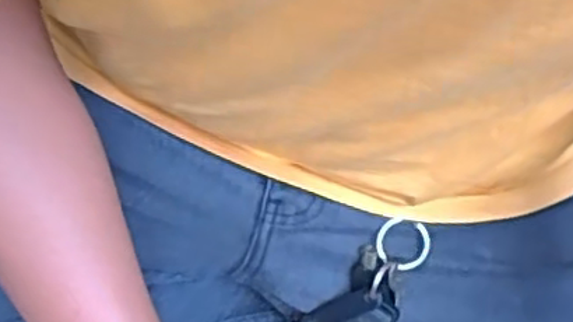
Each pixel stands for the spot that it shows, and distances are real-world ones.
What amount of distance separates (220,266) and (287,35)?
23.7 centimetres

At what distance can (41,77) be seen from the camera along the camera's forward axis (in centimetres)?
41.1

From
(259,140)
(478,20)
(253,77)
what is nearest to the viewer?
(478,20)

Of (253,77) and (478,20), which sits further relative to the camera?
(253,77)

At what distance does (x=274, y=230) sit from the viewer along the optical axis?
50.9 centimetres

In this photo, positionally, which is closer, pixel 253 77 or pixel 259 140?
pixel 253 77

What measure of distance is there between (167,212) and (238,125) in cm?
9.1

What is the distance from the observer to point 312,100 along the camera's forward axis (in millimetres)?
399

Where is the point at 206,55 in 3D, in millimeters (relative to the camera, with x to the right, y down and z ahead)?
(-36, -47, 364)

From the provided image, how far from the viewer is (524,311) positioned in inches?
21.00

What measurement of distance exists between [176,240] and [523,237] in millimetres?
220

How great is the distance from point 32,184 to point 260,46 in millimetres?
138

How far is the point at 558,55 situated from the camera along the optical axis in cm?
32.7

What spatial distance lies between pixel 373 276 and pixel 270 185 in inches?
3.27

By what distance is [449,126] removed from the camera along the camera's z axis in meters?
0.408

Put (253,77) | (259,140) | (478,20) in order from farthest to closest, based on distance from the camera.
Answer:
1. (259,140)
2. (253,77)
3. (478,20)

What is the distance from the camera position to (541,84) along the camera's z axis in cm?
35.8

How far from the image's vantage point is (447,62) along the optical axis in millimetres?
339

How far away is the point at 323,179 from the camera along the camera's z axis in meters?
0.509

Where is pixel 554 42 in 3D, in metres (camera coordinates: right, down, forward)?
(0.101, -0.045, 0.316)

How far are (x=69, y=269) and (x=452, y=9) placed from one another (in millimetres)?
227

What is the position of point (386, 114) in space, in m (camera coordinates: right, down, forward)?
(0.048, -0.023, 0.401)
